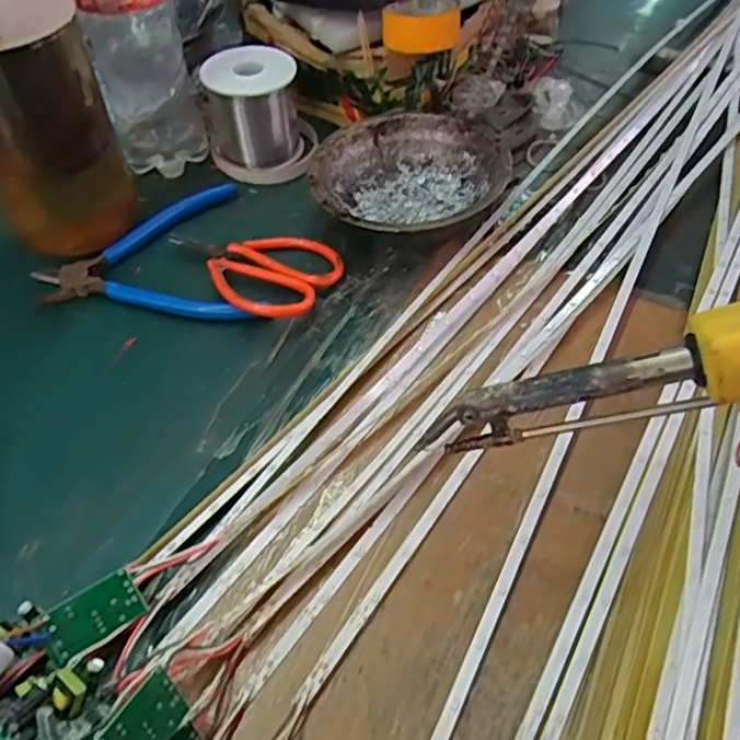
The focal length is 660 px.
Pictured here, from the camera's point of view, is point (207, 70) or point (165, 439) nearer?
point (165, 439)

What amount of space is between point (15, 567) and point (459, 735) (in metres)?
0.21

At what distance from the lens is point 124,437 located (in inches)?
13.58

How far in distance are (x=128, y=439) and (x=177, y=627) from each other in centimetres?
11.1

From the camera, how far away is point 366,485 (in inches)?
12.39

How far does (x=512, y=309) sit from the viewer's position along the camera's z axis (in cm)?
38.7

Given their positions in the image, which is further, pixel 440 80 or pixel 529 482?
pixel 440 80

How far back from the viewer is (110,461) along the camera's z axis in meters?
0.34

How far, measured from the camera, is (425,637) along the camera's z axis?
27.3 centimetres

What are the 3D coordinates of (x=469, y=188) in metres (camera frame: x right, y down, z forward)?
(0.068, -0.125, 0.453)

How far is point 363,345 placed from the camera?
0.38 metres

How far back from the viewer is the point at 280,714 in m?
0.25

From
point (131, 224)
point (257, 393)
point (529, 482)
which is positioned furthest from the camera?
point (131, 224)

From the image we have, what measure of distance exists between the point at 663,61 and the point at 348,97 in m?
0.29

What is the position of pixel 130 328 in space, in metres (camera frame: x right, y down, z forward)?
(-0.141, -0.024, 0.389)

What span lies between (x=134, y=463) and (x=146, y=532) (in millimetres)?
41

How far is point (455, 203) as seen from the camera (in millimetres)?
453

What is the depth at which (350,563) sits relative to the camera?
0.957 feet

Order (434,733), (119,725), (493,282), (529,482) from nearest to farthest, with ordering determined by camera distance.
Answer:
(119,725), (434,733), (529,482), (493,282)

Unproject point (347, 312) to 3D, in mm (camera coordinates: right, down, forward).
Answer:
(-14, -35, 398)

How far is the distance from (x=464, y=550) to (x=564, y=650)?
5.6 centimetres

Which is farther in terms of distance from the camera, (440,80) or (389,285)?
(440,80)

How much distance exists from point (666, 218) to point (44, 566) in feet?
1.35
